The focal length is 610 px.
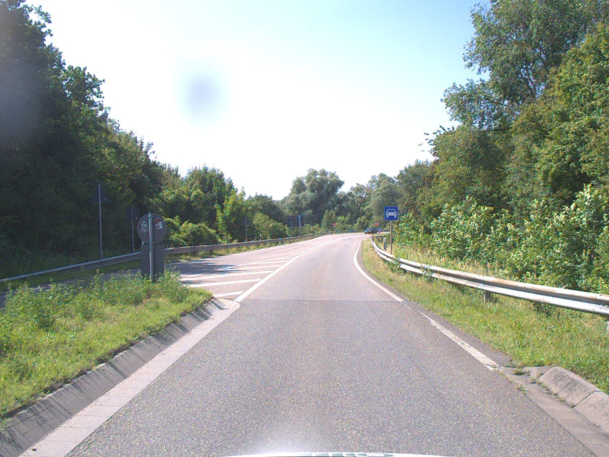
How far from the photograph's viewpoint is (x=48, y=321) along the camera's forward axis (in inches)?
299

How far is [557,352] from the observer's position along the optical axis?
7.04m

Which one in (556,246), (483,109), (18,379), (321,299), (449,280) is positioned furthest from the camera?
(483,109)

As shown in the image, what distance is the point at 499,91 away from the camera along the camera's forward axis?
105 feet

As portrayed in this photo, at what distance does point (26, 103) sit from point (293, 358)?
2132 centimetres

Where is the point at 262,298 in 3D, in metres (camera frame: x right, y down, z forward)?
(-0.92, 1.48, 13.59)

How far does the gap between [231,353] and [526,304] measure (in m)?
7.59

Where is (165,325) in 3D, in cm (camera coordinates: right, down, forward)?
(-193, 128, 854)

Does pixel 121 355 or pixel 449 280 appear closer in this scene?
pixel 121 355

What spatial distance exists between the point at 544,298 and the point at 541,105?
18.2 m

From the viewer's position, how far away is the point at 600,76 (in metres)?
19.9

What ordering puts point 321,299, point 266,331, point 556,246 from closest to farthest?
point 266,331 → point 321,299 → point 556,246

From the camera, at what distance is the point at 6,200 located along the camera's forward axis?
24875 millimetres

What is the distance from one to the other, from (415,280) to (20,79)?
18299mm

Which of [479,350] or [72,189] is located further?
[72,189]

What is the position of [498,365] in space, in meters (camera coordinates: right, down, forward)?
(2.22, 1.49, 7.01)

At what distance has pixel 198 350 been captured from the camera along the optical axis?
772cm

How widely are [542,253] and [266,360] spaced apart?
39.2ft

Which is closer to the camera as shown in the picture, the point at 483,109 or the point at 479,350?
the point at 479,350

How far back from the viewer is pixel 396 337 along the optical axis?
8.72 meters

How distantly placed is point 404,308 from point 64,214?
21007mm

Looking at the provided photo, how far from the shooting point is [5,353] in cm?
639

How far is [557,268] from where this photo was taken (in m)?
14.7
